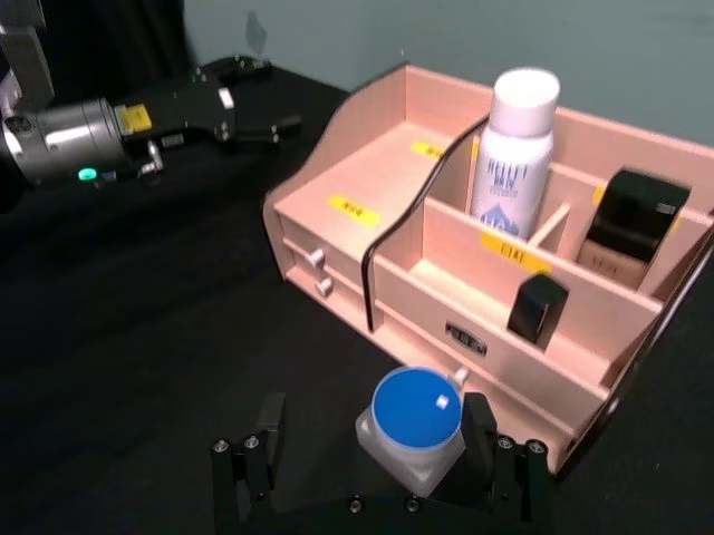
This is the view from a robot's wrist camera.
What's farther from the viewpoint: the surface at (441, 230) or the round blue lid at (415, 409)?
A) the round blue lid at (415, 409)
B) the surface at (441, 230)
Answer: B
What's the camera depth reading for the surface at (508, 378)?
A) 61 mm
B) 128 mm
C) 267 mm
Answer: C
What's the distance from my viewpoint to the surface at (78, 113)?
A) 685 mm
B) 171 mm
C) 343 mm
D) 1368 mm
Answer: C
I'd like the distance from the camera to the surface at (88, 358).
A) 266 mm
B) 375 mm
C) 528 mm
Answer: B
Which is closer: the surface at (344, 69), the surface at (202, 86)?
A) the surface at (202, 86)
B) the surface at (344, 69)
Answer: A
